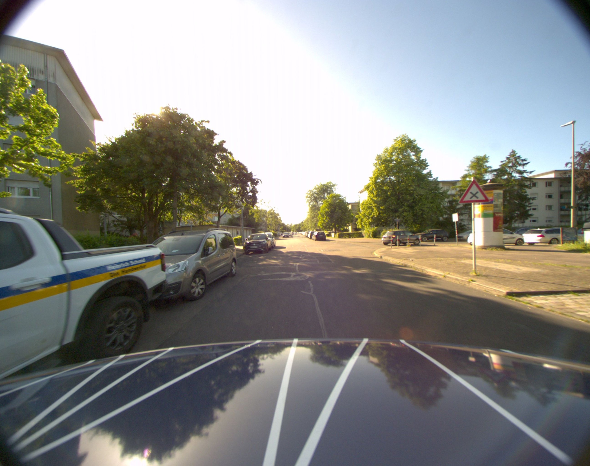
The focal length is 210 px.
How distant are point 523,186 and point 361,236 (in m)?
33.2

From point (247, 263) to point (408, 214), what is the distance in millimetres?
27689

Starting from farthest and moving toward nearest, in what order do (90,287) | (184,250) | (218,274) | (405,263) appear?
(405,263) > (184,250) > (218,274) > (90,287)

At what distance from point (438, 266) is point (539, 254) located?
667 cm

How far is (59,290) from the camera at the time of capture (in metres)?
2.04

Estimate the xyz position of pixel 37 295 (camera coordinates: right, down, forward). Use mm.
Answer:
(-2339, 547, 1872)

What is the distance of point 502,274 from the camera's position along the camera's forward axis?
264 inches

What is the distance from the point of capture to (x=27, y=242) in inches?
77.8

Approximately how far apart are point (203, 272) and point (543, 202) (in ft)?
236

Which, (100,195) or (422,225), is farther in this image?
(422,225)

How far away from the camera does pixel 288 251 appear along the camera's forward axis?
17443 mm

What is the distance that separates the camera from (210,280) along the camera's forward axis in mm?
5716

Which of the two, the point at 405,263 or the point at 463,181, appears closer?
the point at 405,263

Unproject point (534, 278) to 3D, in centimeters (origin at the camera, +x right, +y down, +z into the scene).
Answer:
(701, 126, 610)

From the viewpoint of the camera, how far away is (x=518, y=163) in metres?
40.8

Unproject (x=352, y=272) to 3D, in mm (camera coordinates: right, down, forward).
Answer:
(2234, 1489, 8209)

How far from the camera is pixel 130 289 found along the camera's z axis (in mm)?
2861

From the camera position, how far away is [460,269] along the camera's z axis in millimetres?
7886

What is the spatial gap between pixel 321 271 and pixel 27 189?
78.4ft

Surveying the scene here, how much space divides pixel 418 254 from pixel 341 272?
659cm

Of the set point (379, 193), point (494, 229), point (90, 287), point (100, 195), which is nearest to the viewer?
point (90, 287)

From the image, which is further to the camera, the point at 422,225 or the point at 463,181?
the point at 463,181

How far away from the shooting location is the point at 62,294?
2.07 metres
